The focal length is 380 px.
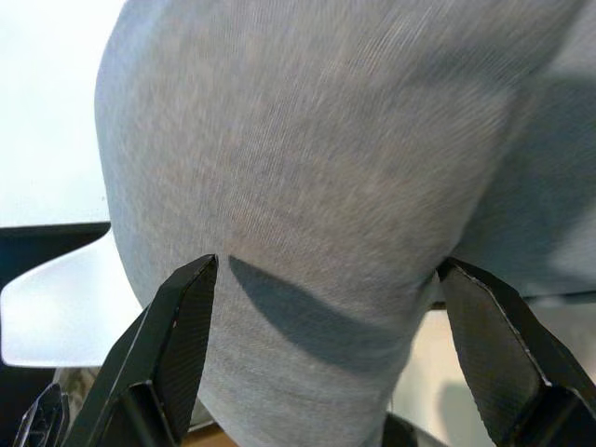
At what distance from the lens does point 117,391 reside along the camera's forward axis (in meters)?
0.07

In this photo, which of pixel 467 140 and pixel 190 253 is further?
pixel 190 253

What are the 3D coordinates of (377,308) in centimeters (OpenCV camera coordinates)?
(2.3, 2.6, 10.7)

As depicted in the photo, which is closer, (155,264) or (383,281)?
(383,281)

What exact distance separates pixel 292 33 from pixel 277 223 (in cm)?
4.7

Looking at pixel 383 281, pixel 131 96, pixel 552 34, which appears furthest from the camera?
pixel 131 96

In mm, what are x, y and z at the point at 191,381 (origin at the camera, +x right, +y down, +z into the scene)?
(-24, 38, 88)

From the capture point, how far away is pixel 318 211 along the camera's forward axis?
0.10 m

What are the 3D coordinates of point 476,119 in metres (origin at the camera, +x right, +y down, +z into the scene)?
(0.038, -0.020, 0.078)

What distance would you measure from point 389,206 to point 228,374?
10.3cm

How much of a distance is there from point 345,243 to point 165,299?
4.5 centimetres

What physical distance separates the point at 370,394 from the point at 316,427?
0.099ft

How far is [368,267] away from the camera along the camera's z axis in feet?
0.32

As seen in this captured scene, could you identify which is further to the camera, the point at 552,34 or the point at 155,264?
the point at 155,264

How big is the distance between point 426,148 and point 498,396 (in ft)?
0.18

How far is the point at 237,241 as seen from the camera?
0.11 metres

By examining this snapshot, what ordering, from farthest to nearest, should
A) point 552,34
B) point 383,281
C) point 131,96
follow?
1. point 131,96
2. point 383,281
3. point 552,34

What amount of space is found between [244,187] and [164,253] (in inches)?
2.35

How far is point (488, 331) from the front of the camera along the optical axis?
3.37 inches

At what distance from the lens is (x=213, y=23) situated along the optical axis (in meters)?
0.10

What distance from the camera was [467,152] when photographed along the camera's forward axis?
0.08 m

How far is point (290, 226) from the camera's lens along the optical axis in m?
0.10

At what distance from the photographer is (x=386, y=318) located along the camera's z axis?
11.0 centimetres
